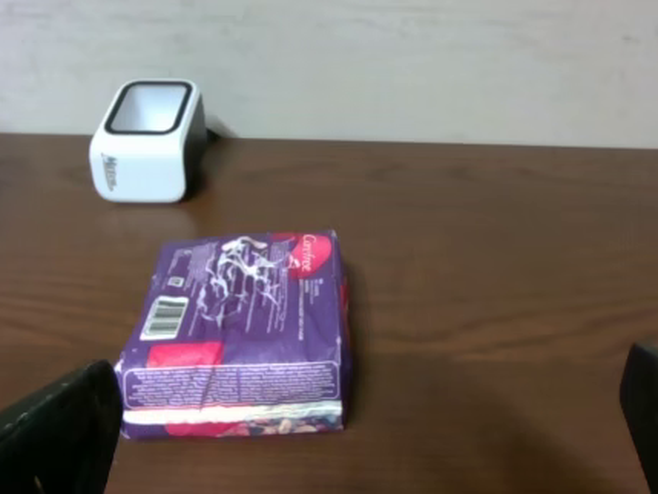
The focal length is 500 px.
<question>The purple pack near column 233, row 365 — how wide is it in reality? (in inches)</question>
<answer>4.3 in.</answer>
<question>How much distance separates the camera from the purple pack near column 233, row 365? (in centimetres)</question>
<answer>24.3 cm.</answer>
